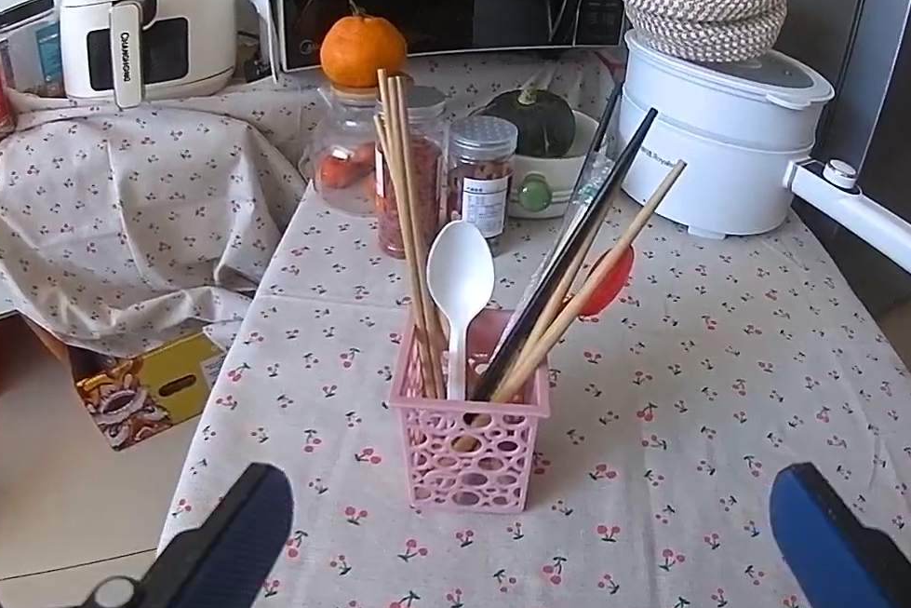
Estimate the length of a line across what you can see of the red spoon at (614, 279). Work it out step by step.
True size ≈ 3.9 cm
Edges: (588, 317), (634, 253)
Apparent size = √((634 − 588)² + (317 − 253)²) = 79 px
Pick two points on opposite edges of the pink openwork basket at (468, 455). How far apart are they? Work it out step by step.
True size ≈ 7.2 cm
Edges: (396, 409), (535, 445)
Apparent size = √((535 − 396)² + (445 − 409)²) = 144 px
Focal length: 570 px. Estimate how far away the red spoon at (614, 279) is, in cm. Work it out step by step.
Depth = focal length × true size ÷ apparent size = 570 × 3.9 ÷ 79 = 28.1 cm
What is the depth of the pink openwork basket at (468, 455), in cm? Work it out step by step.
Depth = focal length × true size ÷ apparent size = 570 × 7.2 ÷ 144 = 28.5 cm
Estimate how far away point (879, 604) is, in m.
0.065
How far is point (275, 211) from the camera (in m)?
0.678
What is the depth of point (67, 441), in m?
0.629
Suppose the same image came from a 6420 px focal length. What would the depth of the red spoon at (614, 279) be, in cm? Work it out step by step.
Depth = focal length × true size ÷ apparent size = 6420 × 3.9 ÷ 79 = 316.9 cm
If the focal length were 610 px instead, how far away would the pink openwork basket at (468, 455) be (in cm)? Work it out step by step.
Depth = focal length × true size ÷ apparent size = 610 × 7.2 ÷ 144 = 30.5 cm
